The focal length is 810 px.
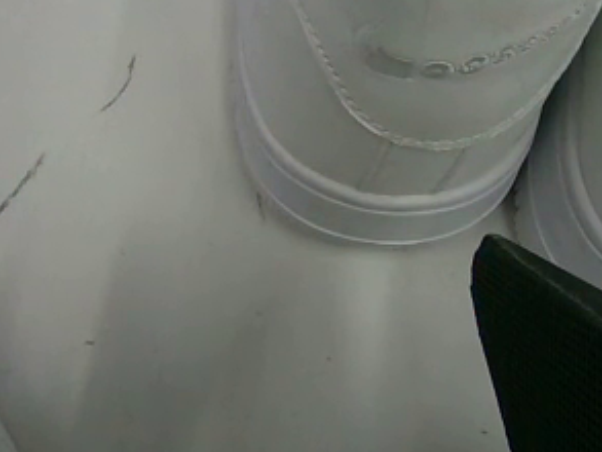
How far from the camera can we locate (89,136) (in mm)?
217

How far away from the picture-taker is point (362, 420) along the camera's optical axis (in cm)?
19.3

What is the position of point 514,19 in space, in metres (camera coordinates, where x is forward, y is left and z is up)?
(0.120, -0.032, 0.031)

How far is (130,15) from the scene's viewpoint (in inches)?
9.13

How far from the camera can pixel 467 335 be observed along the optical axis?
0.662 feet

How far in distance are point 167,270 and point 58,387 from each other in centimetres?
3.8

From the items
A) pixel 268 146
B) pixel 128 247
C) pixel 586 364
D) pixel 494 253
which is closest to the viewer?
pixel 586 364

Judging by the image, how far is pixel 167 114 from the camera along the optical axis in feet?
0.72

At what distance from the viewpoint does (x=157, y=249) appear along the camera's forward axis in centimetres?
20.6

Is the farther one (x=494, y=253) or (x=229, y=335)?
(x=229, y=335)

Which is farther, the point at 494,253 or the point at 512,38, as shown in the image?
the point at 494,253

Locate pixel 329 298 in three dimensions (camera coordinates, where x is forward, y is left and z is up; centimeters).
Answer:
(20.3, -0.7, -1.8)

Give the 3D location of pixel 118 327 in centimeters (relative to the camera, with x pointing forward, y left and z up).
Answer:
(19.8, 4.5, -2.5)

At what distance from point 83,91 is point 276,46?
84 mm

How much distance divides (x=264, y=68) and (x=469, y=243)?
75 millimetres

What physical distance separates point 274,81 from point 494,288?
62mm

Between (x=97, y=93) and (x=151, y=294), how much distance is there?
6.1 cm

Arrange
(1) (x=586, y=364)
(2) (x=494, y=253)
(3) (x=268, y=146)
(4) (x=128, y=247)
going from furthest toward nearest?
(4) (x=128, y=247), (3) (x=268, y=146), (2) (x=494, y=253), (1) (x=586, y=364)

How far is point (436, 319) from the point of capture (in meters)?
0.20

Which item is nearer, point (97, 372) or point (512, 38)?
point (512, 38)

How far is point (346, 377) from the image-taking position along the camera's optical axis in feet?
0.64

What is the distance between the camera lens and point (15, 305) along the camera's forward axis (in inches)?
7.79
